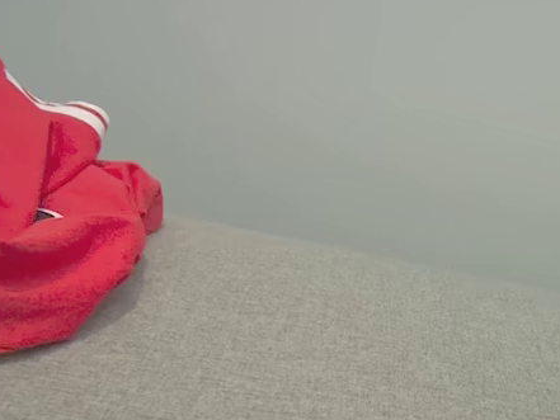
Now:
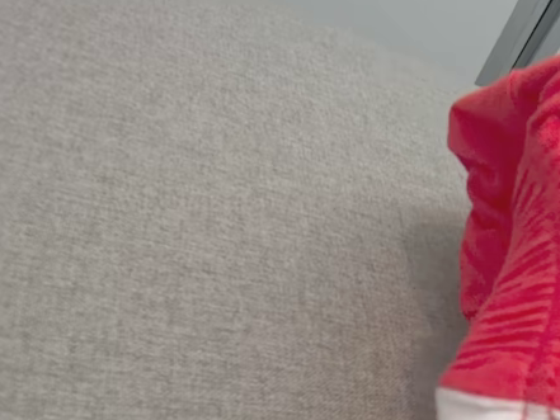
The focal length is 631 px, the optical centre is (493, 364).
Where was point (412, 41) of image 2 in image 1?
[558, 274]
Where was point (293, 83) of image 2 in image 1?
[486, 330]
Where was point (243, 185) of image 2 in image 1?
[465, 407]
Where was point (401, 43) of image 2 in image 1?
[550, 277]
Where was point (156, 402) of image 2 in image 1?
out of view
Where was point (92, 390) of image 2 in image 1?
out of view
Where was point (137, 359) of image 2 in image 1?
out of view
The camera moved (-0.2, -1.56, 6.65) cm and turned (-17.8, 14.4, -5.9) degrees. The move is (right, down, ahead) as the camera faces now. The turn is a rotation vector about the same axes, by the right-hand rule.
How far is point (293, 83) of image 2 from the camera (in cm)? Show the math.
In image 1: (486, 330)
Lens distortion: small
With the camera's turn undone = (486, 330) rotated by (17.8, -14.4, 5.9) degrees = (331, 108)
Shift in x = 331 - 293 = 38 px
Pixels from centre = 331 - 493 = -162 px
Depth = (focal length · move right - pixels from centre · move ahead) / shift = (631 · (-0.2) - (-162) · 6.65) / 38 = (-126.2 - (-1077.3)) / 38 = 951.1 / 38 = 25.0 cm
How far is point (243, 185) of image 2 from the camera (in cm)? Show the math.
In image 1: (465, 407)
Lens distortion: small
With the camera's turn undone = (465, 407) rotated by (17.8, -14.4, 5.9) degrees = (302, 192)
Shift in x = 302 - 243 = 59 px
Pixels from centre = 302 - 493 = -191 px
Depth = (focal length · move right - pixels from centre · move ahead) / shift = (631 · (-0.2) - (-191) · 6.65) / 59 = (-126.2 - (-1270.15)) / 59 = 1143.95 / 59 = 19.4 cm
